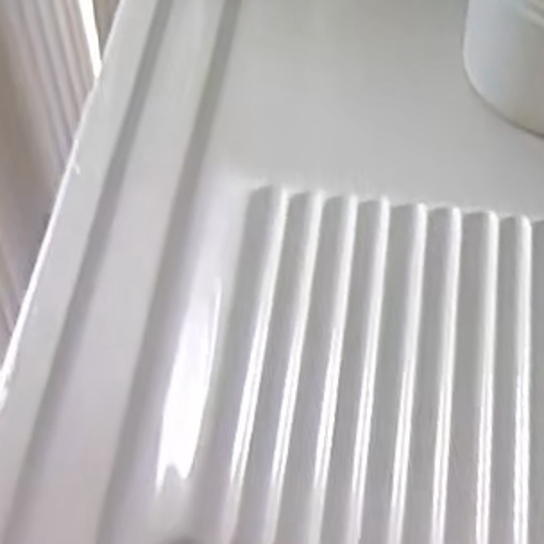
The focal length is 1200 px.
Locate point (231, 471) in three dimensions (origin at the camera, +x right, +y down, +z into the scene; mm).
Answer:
(-22, 110, 672)

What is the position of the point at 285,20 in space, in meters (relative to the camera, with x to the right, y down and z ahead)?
(0.009, -0.177, 0.840)

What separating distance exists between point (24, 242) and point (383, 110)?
0.413 m

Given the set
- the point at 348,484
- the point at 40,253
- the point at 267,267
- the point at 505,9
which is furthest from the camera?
the point at 40,253

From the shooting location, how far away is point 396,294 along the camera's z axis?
590 mm

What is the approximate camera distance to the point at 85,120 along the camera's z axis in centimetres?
102.6

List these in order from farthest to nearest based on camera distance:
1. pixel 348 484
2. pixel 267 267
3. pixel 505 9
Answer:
pixel 348 484
pixel 267 267
pixel 505 9

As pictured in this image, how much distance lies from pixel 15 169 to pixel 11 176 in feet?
0.043

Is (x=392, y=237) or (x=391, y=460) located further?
(x=391, y=460)

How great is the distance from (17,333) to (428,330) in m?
0.676

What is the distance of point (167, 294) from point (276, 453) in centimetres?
39.2

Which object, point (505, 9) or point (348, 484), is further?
point (348, 484)

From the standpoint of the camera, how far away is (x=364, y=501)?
65.4 centimetres

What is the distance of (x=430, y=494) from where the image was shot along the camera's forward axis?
2.117 feet

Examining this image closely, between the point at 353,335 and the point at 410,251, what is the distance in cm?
6.4

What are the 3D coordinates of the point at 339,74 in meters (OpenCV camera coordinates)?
(0.048, -0.141, 0.852)

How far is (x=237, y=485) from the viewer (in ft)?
2.208

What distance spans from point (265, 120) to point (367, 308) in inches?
14.19

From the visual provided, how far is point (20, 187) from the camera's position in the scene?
1.064m

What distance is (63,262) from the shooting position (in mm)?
1135

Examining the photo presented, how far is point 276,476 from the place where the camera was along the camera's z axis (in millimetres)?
661

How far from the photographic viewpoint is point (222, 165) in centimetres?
96.4

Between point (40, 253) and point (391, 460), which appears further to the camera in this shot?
point (40, 253)
